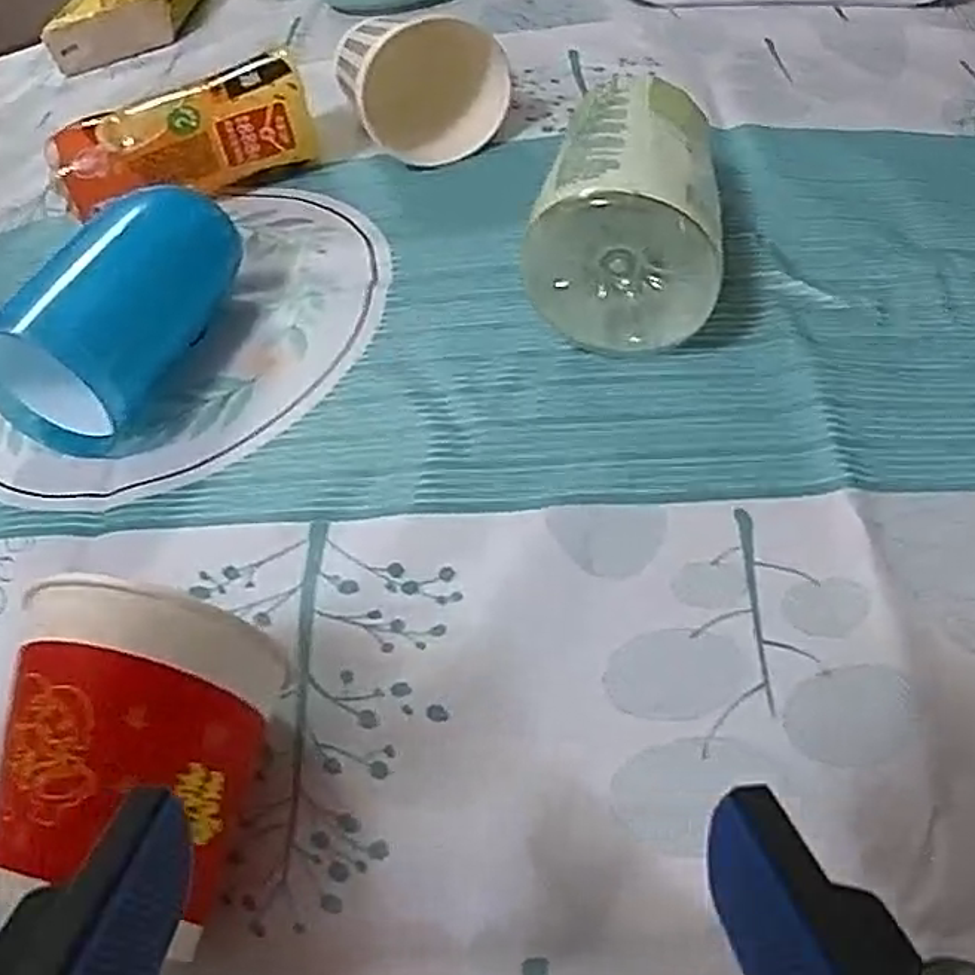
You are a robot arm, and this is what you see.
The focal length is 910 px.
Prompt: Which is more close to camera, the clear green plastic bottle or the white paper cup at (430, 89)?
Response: clear green plastic bottle

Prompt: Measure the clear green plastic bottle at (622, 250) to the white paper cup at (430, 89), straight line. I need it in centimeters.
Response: 17.7

